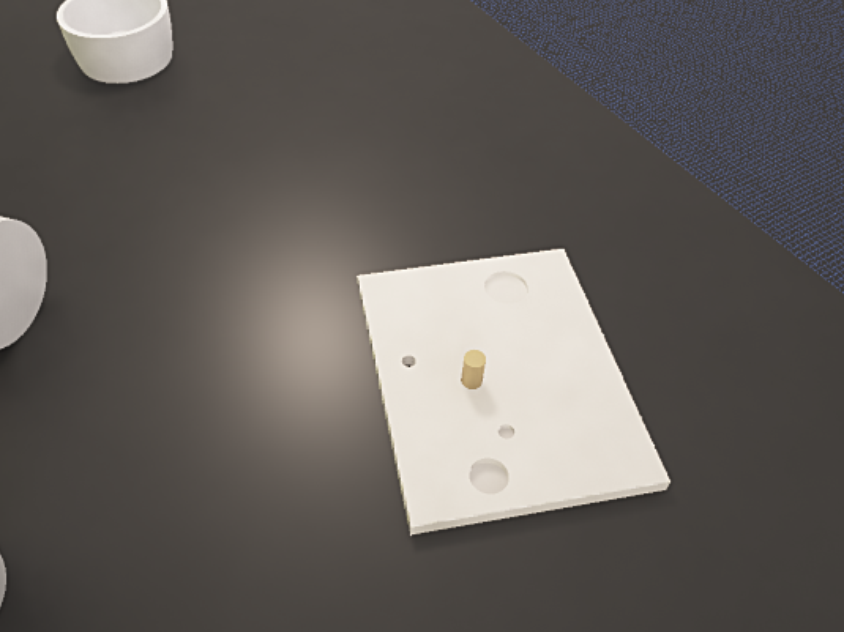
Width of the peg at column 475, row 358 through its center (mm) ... 11
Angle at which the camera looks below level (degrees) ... 50
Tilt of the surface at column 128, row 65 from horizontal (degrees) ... 82
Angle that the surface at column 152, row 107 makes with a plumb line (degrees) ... 90
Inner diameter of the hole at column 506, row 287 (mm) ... 24
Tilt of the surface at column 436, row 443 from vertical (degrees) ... 90
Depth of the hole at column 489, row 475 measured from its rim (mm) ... 5
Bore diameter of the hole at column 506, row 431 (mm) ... 8
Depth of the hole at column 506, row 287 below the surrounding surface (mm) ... 3
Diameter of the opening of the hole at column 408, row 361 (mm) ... 7
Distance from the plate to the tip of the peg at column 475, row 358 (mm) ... 19
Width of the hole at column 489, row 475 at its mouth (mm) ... 19
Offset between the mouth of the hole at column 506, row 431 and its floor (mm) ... 3
